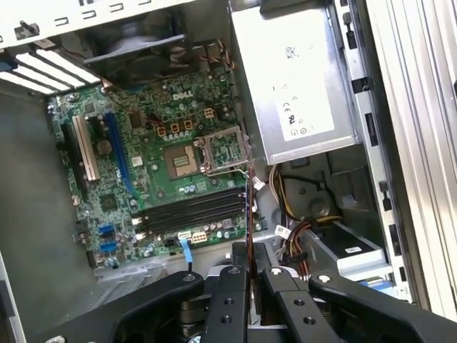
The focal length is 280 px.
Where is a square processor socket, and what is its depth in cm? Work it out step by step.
Location: (180, 157)
Edges: (165, 164), (195, 157)
Span in the image = √((195 - 165)² + (164 - 157)²) = 31 px
Actual span ≈ 4.1 cm
Distance = focal length · actual span / span in the image = 280 · 4.1 / 31 = 37.0 cm
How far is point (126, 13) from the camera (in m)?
0.216
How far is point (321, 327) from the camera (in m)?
0.076
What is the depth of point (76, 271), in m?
0.359
